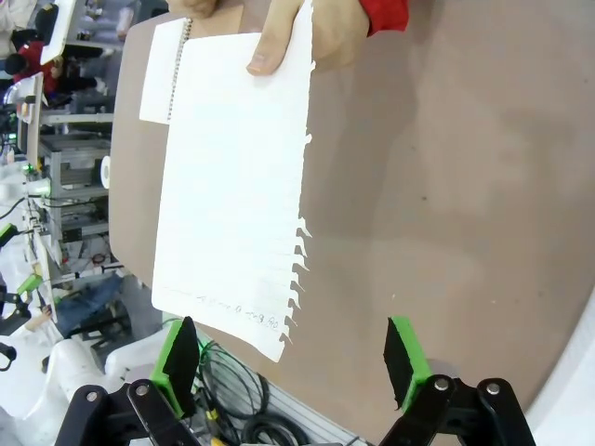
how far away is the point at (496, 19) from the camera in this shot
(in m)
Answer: 0.241
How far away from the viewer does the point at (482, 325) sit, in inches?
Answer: 11.9
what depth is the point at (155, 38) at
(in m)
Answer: 0.573
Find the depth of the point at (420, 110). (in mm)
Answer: 311
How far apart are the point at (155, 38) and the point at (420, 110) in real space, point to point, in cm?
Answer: 56.5
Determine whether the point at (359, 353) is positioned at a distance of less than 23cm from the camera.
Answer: No.
